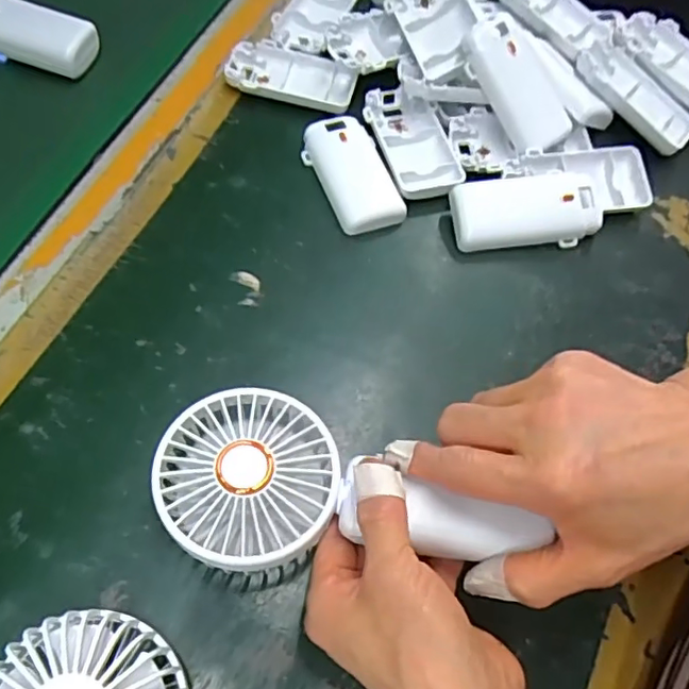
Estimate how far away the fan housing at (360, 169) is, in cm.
40.6
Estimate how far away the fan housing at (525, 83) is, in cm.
39.9
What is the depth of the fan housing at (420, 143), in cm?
41.7
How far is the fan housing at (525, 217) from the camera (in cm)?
38.4
